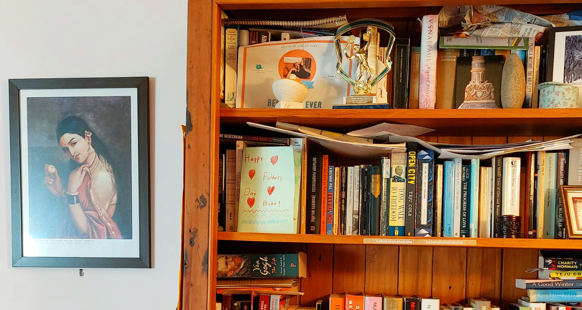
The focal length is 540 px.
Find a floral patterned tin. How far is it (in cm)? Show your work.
Location: (557, 95)
Opposite edges: (539, 94), (577, 97)
Size in the image = sqrt((577 - 539)**2 + (97 - 94)**2) = 38 px
True size ~ 8.1 cm
Depth = focal length * true size / size in the image = 540 * 8.1 / 38 = 115.1 cm
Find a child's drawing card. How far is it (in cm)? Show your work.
Location: (267, 191)
Opposite edges: (265, 231), (270, 146)
Size in the image = sqrt((270 - 265)**2 + (231 - 146)**2) = 85 px
True size ~ 19.3 cm
Depth = focal length * true size / size in the image = 540 * 19.3 / 85 = 122.6 cm
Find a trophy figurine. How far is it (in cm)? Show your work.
Location: (362, 59)
Opposite edges: (359, 103), (365, 19)
Size in the image = sqrt((365 - 359)**2 + (103 - 19)**2) = 84 px
True size ~ 19.2 cm
Depth = focal length * true size / size in the image = 540 * 19.2 / 84 = 123.4 cm
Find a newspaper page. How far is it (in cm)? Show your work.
Location: (491, 21)
Opposite edges: (439, 17), (550, 25)
Size in the image = sqrt((550 - 439)**2 + (25 - 17)**2) = 111 px
True size ~ 25.3 cm
Depth = focal length * true size / size in the image = 540 * 25.3 / 111 = 123.1 cm
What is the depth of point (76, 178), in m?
1.472
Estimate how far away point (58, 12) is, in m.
1.500
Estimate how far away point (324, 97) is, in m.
1.282
